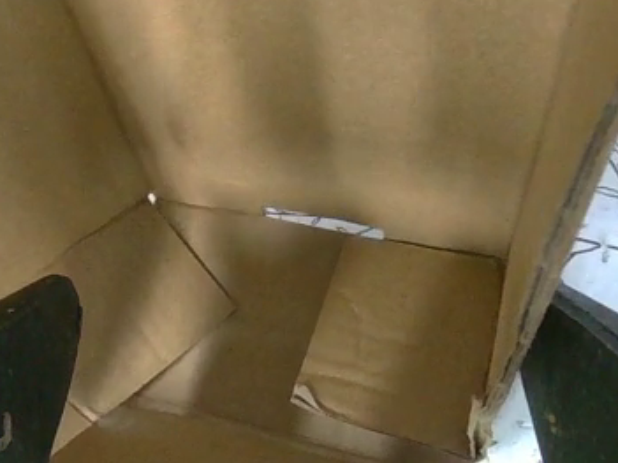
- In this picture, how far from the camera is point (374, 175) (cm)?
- Measured from the camera, point (374, 175) is 16.1 centimeters away.
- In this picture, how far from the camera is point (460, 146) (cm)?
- Measured from the camera, point (460, 146) is 14.6 centimeters away.
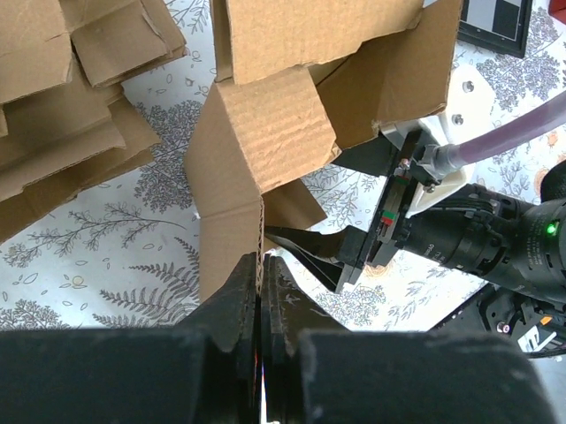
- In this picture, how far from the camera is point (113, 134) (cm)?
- Measured from the camera, point (113, 134) is 22.6 centimeters away.
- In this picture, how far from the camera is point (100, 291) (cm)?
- Measured from the camera, point (100, 291) is 29.5 centimeters away.
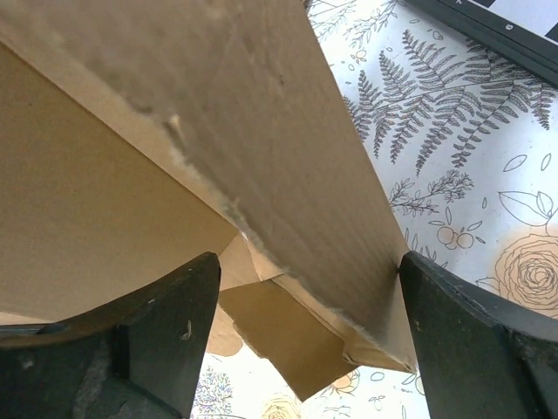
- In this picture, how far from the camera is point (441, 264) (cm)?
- Measured from the camera, point (441, 264) is 19.1 centimeters away.
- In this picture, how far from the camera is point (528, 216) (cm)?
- Measured from the camera, point (528, 216) is 17.0 centimeters away.
